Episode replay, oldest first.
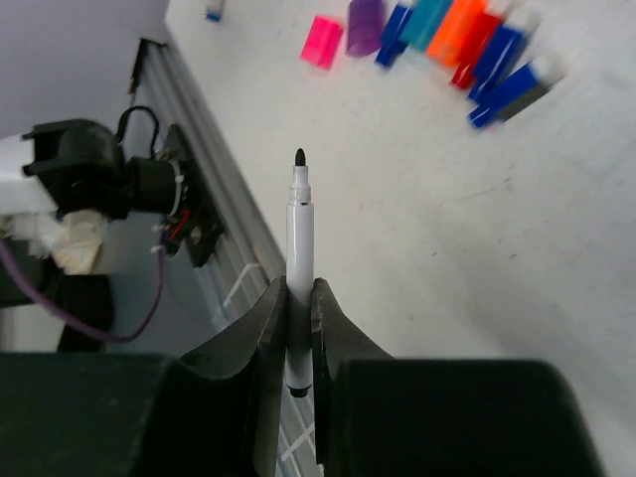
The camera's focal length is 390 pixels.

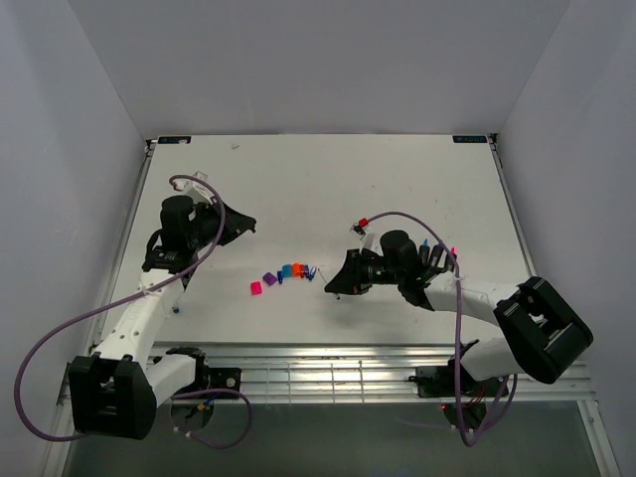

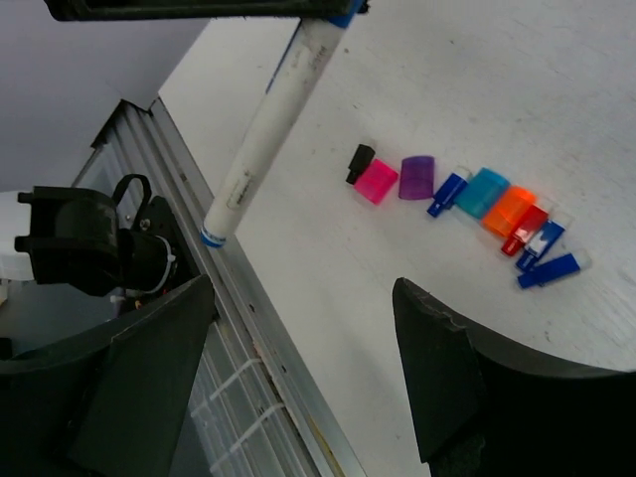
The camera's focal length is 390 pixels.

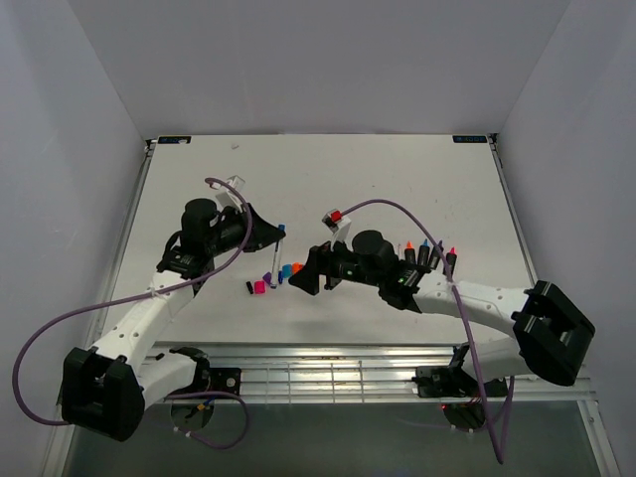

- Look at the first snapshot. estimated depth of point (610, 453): 147 mm
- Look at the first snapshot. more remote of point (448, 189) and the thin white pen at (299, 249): point (448, 189)
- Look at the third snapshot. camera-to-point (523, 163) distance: 263 mm
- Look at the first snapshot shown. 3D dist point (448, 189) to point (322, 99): 129 mm
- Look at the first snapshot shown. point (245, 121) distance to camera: 369 mm
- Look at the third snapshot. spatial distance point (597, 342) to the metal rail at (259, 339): 262 mm
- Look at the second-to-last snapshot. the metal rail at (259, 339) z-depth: 366 mm
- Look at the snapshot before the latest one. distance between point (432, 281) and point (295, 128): 210 mm
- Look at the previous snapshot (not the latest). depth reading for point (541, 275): 231 mm
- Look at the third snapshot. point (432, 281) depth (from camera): 280 mm
